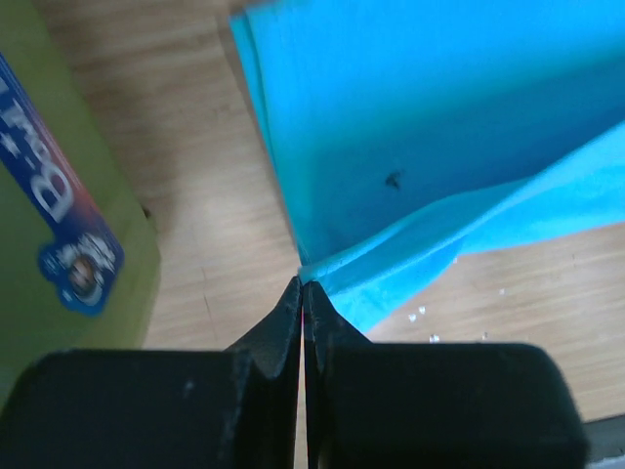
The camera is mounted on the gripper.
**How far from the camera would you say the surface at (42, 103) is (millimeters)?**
The camera is 132mm from the surface at (42, 103).

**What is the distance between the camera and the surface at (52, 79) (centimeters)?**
Estimated at 14.5cm.

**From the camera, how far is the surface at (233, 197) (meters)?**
Approximately 0.227m.

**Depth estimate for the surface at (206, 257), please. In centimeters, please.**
It's 25.0cm away.

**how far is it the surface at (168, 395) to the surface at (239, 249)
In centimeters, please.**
It comes to 22.2cm.

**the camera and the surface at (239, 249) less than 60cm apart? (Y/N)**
Y

